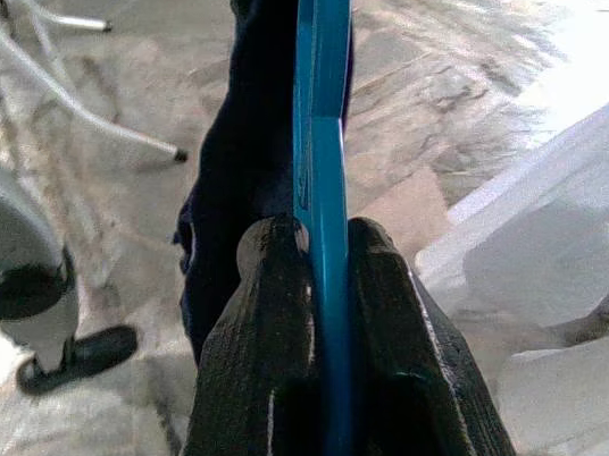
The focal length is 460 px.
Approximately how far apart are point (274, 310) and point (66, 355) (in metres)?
0.759

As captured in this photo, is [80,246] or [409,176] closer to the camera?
[80,246]

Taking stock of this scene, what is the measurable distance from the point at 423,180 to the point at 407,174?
4.2 cm

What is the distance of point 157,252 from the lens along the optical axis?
0.913 metres

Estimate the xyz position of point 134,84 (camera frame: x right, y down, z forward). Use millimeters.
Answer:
(-442, -373, 1175)

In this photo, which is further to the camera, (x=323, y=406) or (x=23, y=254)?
(x=23, y=254)

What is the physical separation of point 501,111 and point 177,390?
1.163m

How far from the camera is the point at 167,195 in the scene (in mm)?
993

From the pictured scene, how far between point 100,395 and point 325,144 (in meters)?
0.797

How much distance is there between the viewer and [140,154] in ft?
3.426

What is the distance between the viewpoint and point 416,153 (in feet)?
3.939

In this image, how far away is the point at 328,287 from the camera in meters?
0.070

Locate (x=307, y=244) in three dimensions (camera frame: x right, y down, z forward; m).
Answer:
(0.000, 0.003, 0.077)

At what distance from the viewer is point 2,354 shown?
0.746 metres

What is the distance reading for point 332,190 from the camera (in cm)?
7.7

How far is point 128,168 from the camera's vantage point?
101.6 cm

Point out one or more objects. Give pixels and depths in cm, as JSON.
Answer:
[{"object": "blue bar", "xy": [323, 188], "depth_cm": 7.7}]

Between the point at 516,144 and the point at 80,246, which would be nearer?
the point at 80,246
